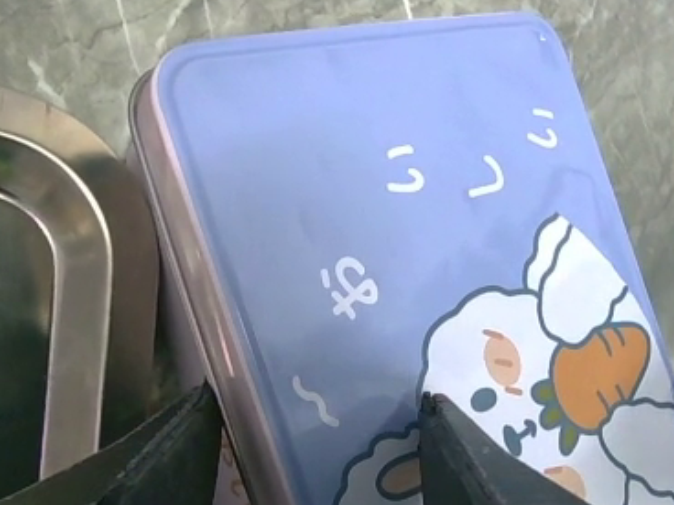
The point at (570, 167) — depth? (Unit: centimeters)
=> roughly 19 cm
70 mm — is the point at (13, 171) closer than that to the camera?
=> nope
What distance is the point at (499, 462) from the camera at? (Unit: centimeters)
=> roughly 10 cm
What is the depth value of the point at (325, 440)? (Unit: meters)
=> roughly 0.14 m
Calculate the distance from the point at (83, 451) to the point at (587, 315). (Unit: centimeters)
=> roughly 12 cm
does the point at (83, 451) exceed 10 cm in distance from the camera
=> yep
